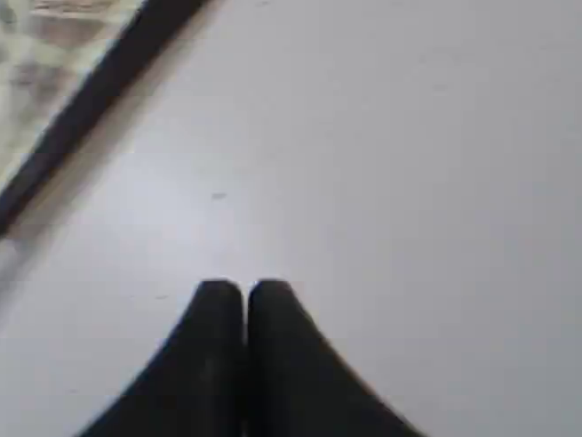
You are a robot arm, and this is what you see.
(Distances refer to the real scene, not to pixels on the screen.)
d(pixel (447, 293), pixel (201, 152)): 12 centimetres
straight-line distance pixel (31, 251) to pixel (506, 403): 22 centimetres
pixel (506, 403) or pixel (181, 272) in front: pixel (506, 403)
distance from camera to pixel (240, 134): 34 centimetres
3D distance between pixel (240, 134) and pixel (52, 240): 11 centimetres
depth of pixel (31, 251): 38 centimetres
